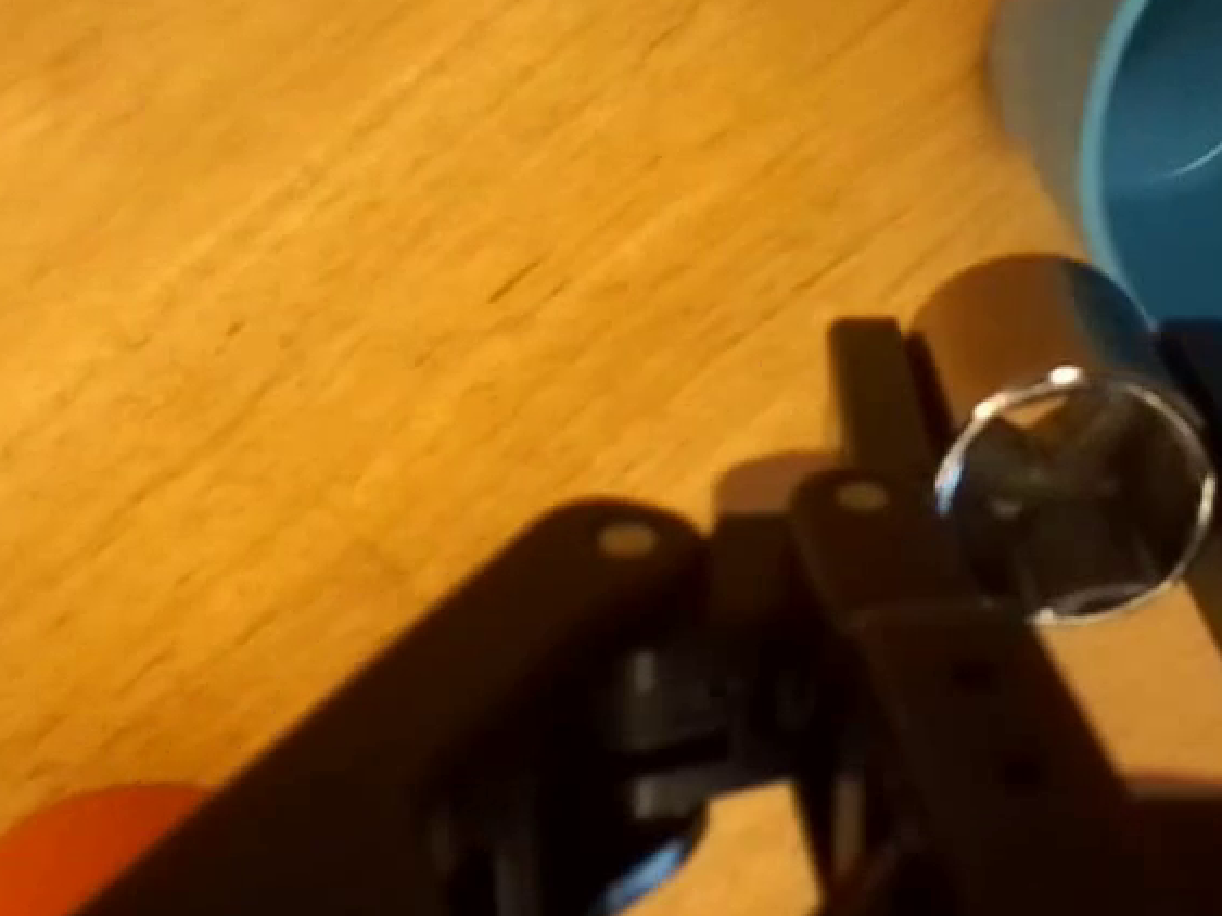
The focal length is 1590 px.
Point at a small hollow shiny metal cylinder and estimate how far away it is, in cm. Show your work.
Position in the image: (1075, 480)
Edge pixels: (971, 268), (1134, 603)
Apparent size = sqrt((1134 - 971)**2 + (603 - 268)**2) = 373 px
True size ~ 4.0 cm
Distance from the camera = focal length * true size / apparent size = 1590 * 4.0 / 373 = 17.1 cm
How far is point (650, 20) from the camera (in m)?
0.27
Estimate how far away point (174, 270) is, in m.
0.27
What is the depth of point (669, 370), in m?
0.29
